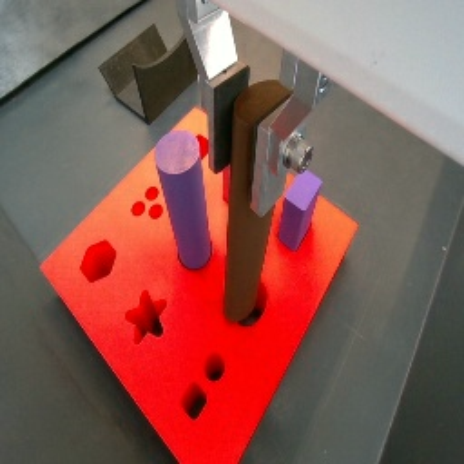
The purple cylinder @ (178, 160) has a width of 27 millimetres.
